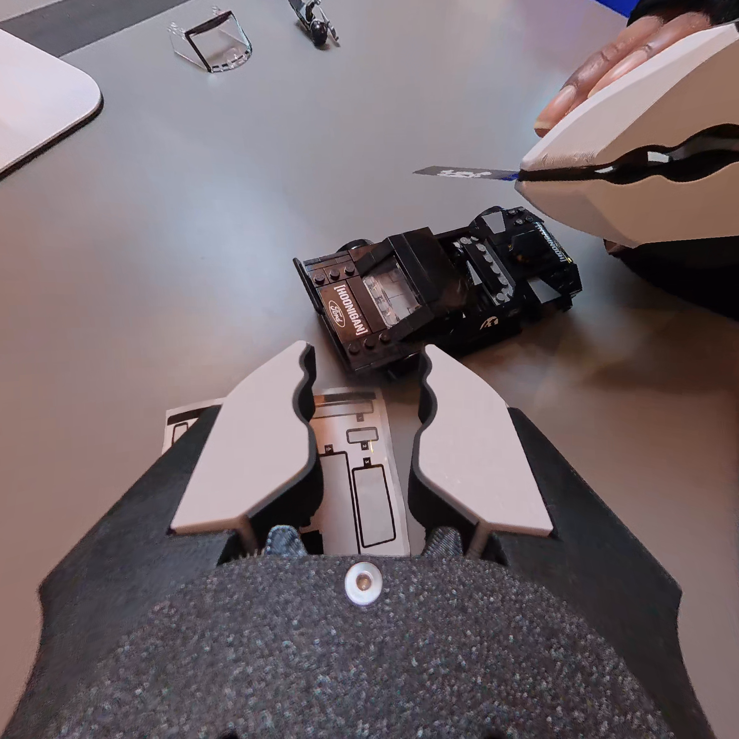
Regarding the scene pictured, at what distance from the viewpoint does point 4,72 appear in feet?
0.624

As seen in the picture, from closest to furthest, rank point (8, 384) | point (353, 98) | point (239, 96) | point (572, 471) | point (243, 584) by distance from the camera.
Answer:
point (243, 584)
point (572, 471)
point (8, 384)
point (239, 96)
point (353, 98)

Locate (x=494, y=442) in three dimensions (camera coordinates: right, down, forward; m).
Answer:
(0.032, 0.019, 0.081)

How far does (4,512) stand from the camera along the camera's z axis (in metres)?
0.120

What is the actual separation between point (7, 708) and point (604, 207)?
26.5 centimetres

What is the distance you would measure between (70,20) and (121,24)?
3.2 cm

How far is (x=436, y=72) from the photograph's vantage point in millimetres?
281

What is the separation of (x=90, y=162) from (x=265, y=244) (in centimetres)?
11.3

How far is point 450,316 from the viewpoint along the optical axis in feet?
0.476

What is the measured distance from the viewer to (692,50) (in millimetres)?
88

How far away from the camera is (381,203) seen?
0.213m

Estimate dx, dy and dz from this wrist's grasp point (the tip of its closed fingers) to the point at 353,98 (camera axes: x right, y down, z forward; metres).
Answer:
(-0.011, -0.207, 0.104)

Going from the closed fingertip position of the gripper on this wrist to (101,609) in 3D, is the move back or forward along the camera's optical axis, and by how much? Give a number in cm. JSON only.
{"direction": "back", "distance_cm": 9.5}

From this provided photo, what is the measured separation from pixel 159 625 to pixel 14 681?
12.9cm

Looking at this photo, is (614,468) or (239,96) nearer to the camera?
(614,468)

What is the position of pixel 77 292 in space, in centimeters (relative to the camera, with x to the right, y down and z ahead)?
(-14.6, -3.8, 15.5)

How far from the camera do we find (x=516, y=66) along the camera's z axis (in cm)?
31.1

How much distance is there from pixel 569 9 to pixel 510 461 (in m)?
0.602

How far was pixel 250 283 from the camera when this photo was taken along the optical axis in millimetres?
174

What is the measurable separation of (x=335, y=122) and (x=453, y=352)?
0.200 metres

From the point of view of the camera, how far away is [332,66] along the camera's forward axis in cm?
25.7

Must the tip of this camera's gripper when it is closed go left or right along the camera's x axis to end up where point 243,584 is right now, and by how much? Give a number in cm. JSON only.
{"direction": "left", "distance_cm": 1.8}

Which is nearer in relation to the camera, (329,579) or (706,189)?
(329,579)

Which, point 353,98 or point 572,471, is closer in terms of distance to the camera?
point 572,471

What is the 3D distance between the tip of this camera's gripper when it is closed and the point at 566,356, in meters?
0.135

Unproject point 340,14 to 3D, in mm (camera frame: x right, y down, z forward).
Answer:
(-27, -330, 288)

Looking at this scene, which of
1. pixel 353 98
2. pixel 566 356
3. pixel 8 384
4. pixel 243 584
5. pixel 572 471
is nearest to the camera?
pixel 243 584
